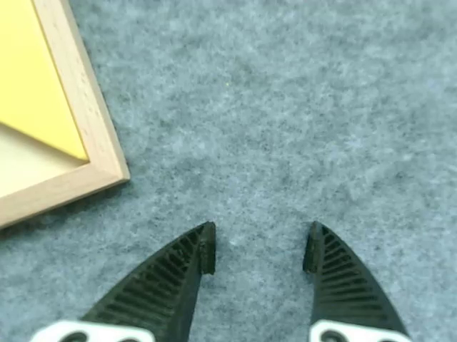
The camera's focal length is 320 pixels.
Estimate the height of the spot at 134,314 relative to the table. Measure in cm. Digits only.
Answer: 4.6
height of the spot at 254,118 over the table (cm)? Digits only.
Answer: 0.0
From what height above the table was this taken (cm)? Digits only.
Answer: 12.3
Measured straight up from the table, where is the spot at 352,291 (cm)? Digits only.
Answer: 3.6
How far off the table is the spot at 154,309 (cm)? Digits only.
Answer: 4.4
